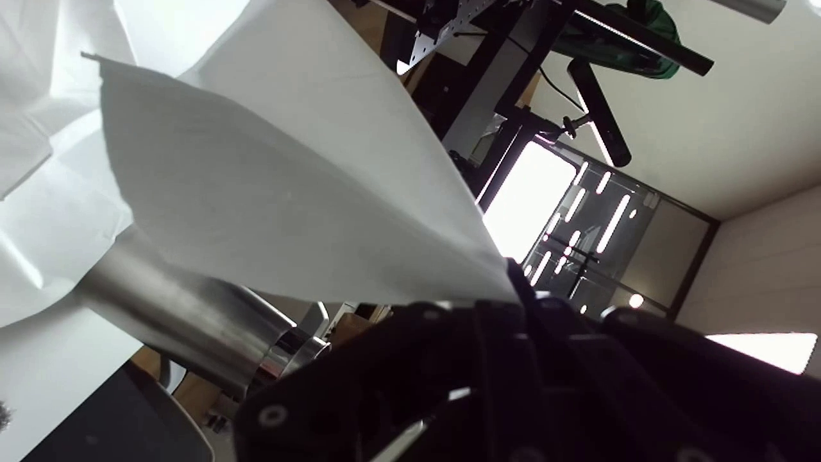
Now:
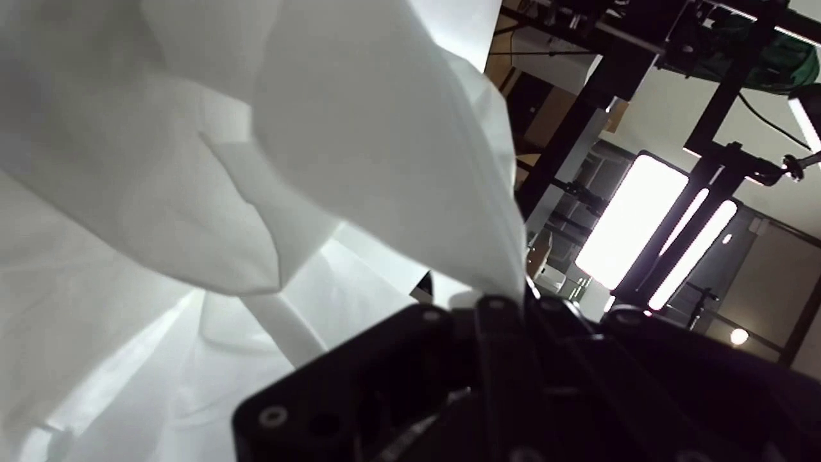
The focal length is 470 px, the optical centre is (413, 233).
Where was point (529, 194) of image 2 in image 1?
hidden
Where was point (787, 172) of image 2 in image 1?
[566, 131]
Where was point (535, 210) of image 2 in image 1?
hidden
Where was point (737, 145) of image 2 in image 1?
[528, 108]
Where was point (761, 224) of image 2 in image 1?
[653, 198]
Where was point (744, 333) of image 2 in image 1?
[640, 298]
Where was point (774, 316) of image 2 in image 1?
[663, 280]
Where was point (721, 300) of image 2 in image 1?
[621, 268]
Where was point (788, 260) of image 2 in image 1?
[676, 231]
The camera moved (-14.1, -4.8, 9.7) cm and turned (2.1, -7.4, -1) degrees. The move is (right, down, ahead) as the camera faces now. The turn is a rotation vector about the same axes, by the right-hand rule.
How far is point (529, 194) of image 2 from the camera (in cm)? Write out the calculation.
Match in image 1: hidden, so can't triangulate
Depth by eye ≈ 139.7 cm
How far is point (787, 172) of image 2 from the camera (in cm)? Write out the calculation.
Match in image 1: (566, 131)
Lens distortion: small
Without the rotation = (566, 131) rotated by (-2.1, 7.4, 1) degrees = (637, 147)
Parallax in x = 637 - 787 = -150 px
Pixels from centre = 637 - 413 = 224 px
Depth = (focal length · move right - pixels from centre · move ahead) / parallax = (470 · (-14.1) - 224 · 9.7) / (-150) = (-6627 - 2172.8) / (-150) = -8799.8 / (-150) = 58.7 cm
